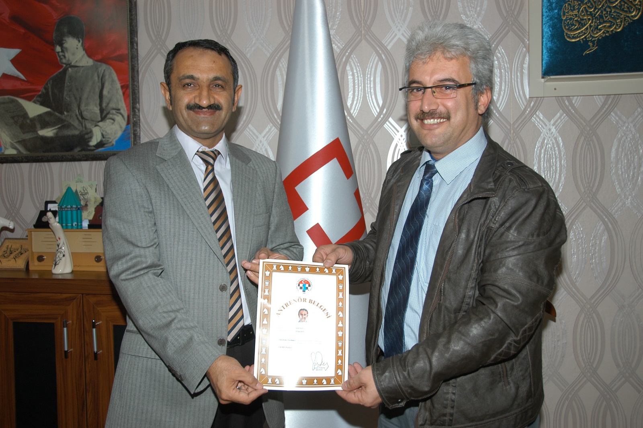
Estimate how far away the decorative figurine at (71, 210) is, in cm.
225.1
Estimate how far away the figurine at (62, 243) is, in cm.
213.1
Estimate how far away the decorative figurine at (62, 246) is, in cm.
213.1
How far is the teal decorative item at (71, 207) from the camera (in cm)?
225.1
